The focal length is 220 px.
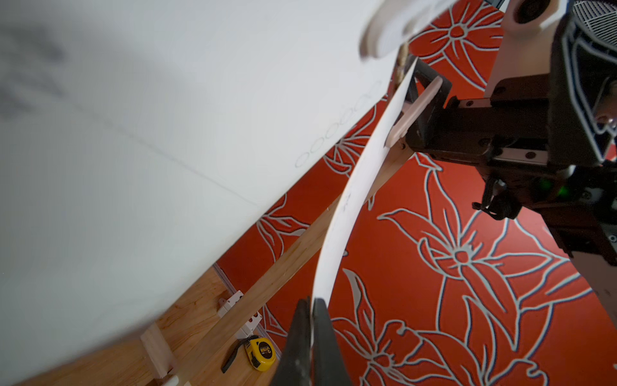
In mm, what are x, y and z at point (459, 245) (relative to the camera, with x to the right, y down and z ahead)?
(343, 127, 503)

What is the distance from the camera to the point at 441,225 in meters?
0.516

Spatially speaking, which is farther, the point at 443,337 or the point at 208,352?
the point at 443,337

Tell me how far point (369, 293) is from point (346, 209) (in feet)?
1.764

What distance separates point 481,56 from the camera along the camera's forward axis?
524mm

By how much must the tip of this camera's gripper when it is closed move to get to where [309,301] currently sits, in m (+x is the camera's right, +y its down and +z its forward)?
(-0.001, -0.011, -0.016)

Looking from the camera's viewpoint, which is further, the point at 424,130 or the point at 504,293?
the point at 504,293

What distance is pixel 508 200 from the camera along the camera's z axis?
21.6cm

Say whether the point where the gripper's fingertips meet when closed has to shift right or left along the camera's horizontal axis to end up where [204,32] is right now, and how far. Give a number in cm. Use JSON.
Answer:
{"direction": "left", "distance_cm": 2.2}

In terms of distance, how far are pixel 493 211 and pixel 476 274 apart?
13.75 inches

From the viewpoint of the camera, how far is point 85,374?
0.265m

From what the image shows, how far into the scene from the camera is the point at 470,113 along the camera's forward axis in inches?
8.02

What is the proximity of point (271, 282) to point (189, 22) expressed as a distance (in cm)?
27.6

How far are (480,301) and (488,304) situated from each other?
16 millimetres

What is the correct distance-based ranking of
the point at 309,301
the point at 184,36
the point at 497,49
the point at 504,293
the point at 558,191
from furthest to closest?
the point at 497,49 → the point at 504,293 → the point at 558,191 → the point at 309,301 → the point at 184,36

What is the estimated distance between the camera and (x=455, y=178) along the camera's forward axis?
515 mm

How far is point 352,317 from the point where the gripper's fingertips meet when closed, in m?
0.537

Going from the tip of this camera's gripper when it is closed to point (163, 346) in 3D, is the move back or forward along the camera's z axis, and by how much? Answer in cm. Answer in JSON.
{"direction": "forward", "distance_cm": 23.9}

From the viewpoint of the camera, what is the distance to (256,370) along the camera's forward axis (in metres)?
0.434

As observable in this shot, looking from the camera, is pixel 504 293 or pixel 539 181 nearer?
pixel 539 181

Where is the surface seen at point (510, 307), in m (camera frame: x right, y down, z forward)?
(0.431, 0.247, 0.471)

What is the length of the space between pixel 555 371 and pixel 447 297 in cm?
22.8

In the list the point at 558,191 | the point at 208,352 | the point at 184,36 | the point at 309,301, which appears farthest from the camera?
the point at 208,352

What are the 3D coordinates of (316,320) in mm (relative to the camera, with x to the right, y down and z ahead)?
(1, 44, 75)

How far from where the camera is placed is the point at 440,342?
50.0 cm

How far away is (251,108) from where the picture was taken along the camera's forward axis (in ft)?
0.180

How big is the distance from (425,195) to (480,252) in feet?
0.537
